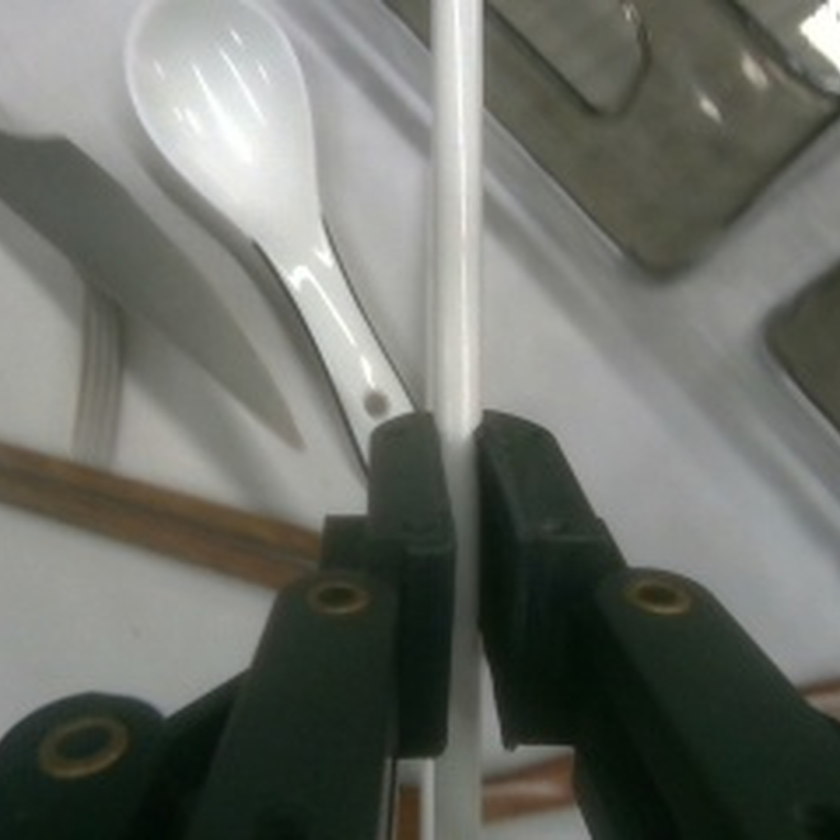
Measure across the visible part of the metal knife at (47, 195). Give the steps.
Real span: about 2.0 cm
Endpoints: (28, 220), (83, 152)
Span in pixels = sqrt((83 - 28)^2 + (220 - 152)^2) = 87 px
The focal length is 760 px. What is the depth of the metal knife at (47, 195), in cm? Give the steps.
Distance from the camera = focal length * real span / span in pixels = 760 * 2.0 / 87 = 17.5 cm
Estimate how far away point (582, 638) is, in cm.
7.1
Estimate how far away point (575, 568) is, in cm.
7.4
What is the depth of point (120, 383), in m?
0.185
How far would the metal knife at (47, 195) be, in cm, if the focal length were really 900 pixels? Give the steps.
Distance from the camera = focal length * real span / span in pixels = 900 * 2.0 / 87 = 20.7 cm
